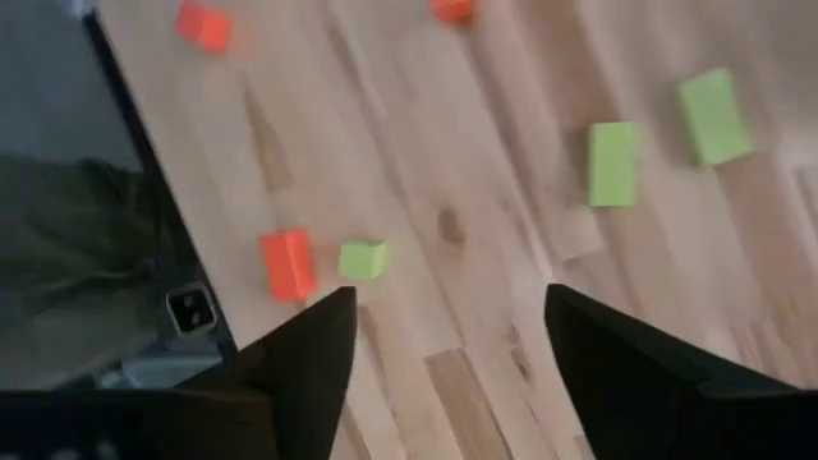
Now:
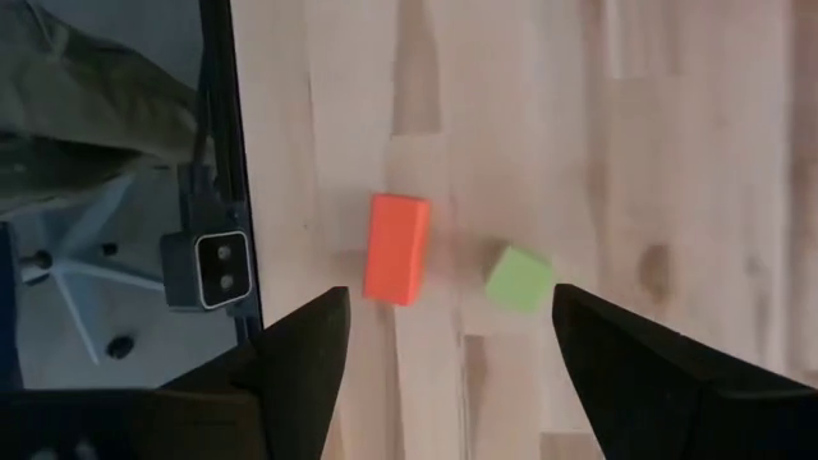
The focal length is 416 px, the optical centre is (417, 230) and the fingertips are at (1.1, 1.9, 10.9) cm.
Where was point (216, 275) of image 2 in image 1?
[186, 314]
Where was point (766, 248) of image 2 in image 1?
[507, 191]
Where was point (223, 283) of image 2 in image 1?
[193, 320]
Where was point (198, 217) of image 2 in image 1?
[164, 281]
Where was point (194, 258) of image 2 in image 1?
[168, 307]
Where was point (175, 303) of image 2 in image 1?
[164, 339]
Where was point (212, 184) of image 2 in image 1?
[172, 262]
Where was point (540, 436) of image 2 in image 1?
[423, 361]
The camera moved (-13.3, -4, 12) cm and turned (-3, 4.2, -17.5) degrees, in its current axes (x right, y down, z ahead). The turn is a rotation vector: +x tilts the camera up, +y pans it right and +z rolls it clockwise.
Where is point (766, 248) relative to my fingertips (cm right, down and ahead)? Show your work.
Same point in image 1: (507, 191)
Lens distortion: small
With the camera's turn undone = (507, 191) rotated by (3, -4.2, 17.5) degrees = (487, 194)
Parallax in x = 487 - 766 = -279 px
Pixels from centre = 487 - 417 = 70 px
Depth = (focal length * move right - pixels from centre * move ahead) / parallax = (416 * (-13.3) - 70 * 12) / (-279) = (-5532.8 - 840) / (-279) = -6372.8 / (-279) = 22.8 cm
Right of the camera ~ 19.4 cm
Down from the camera ~ 1.0 cm
From the fingertips = (right, down, depth) - fingertips = (19.4, 1.0, 22.8) - (1.1, 1.9, 10.9) = (18.3, -0.9, 11.9) cm
Between the fingers? no
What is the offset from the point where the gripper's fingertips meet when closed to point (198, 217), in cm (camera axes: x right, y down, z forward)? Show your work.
Same point in image 1: (164, 281)
Lens distortion: small
With the camera's turn undone = (164, 281) rotated by (3, -4.2, 17.5) degrees = (120, 174)
Parallax in x = 120 - 198 = -78 px
Pixels from centre = 120 - 417 = -297 px
Depth = (focal length * move right - pixels from centre * move ahead) / parallax = (416 * (-13.3) - (-297) * 12) / (-78) = (-5532.8 - (-3564)) / (-78) = -1968.8 / (-78) = 25.2 cm
Right of the camera = (x - centre x) * depth / focal length = (198 - 417) * 25.2 / 416 = -13.3 cm
Down from the camera = (y - centre y) * depth / focal length = (217 - 230) * 25.2 / 416 = -0.8 cm
From the fingertips = (right, down, depth) - fingertips = (-13.3, -0.8, 25.2) - (1.1, 1.9, 10.9) = (-14.4, -2.7, 14.3) cm
Between the fingers? no
